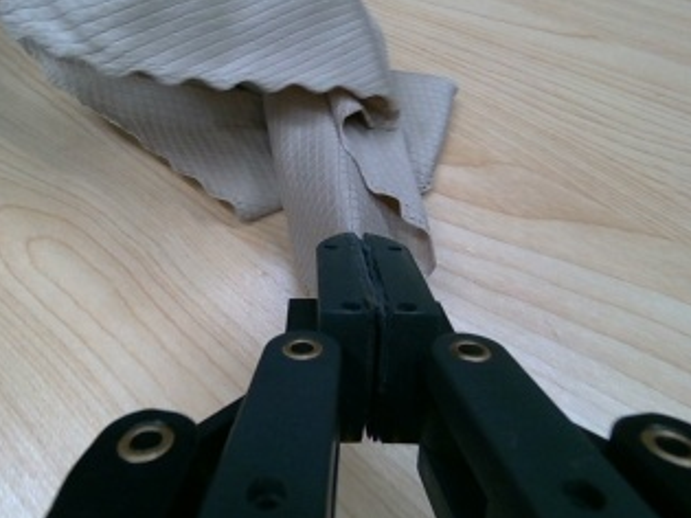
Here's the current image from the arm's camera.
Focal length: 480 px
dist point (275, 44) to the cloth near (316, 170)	36 millimetres
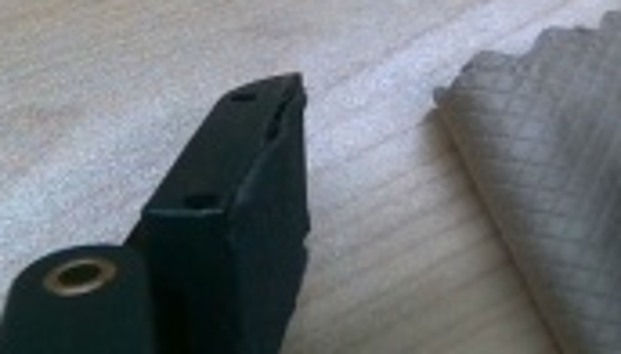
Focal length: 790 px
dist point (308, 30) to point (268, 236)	52 millimetres
